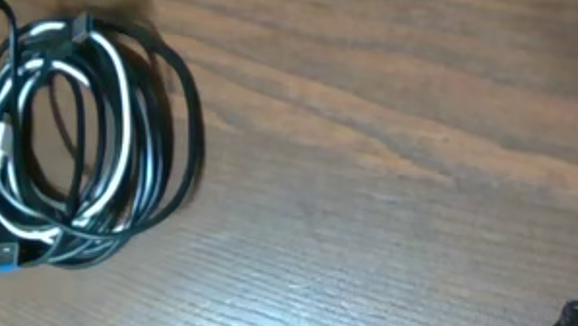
Q1. Depth-wise, the point at (86, 293) or the point at (573, 280): which comes first?
A: the point at (573, 280) B: the point at (86, 293)
A1. A: the point at (573, 280)

Q2. Say the depth of the point at (317, 292).
A: 30 cm B: 17 cm
A2. A: 30 cm

Q3. How far is the point at (429, 2) from where the picture was taken?
A: 58 cm B: 29 cm
A3. B: 29 cm

Q4. What is the depth value of the point at (280, 307)?
A: 16 cm B: 109 cm C: 57 cm D: 30 cm
A4. D: 30 cm

Q5. Is distance camera to the point at (516, 65) smaller than 19 cm?
A: Yes B: No
A5. B: No

Q6. What's the z-distance of the point at (476, 55) from the camera?
A: 28 cm B: 18 cm C: 45 cm
A6. A: 28 cm

Q7. Could you tell me how far apart the point at (280, 307) and the point at (429, 2) really are?
A: 11 cm B: 23 cm C: 16 cm
A7. C: 16 cm

